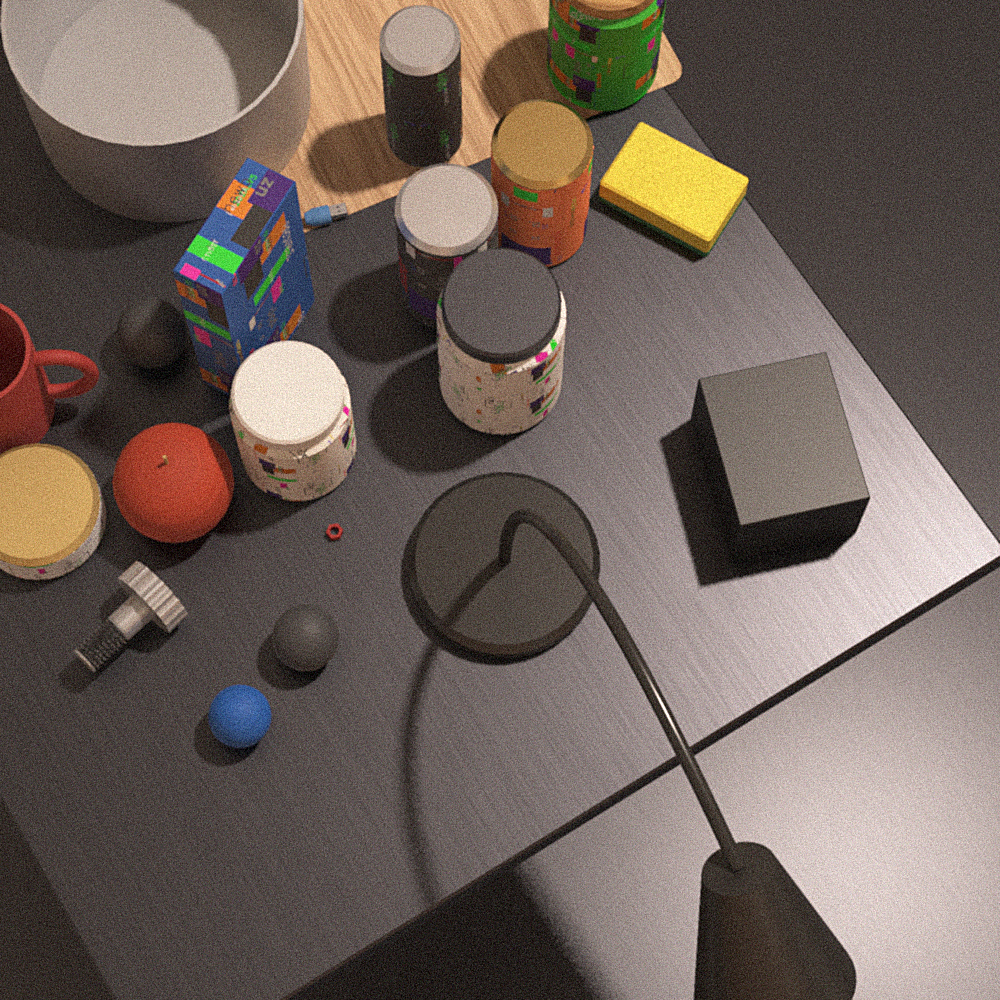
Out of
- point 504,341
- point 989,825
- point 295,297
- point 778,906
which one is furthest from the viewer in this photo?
point 989,825

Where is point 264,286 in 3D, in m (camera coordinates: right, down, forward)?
(-0.149, -0.135, 1.550)

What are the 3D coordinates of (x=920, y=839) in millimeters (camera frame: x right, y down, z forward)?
(417, 337, 2425)

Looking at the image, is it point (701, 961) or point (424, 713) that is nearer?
point (701, 961)

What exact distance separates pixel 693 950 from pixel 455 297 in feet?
3.44

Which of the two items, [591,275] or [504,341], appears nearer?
[504,341]

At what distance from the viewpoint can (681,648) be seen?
158.5 centimetres

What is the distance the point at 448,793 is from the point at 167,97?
538mm

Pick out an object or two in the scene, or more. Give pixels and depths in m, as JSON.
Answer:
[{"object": "jar", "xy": [501, 340], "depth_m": 1.521}]

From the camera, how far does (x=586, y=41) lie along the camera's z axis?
64.30 inches

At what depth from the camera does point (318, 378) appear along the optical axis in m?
1.54

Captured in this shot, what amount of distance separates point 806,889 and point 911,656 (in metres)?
0.27

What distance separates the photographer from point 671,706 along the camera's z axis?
5.154 ft

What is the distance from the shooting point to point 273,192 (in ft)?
4.93

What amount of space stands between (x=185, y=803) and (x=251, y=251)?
13.84 inches

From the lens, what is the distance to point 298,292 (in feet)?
5.33

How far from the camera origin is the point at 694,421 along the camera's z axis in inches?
64.06

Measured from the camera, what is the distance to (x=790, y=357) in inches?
65.22
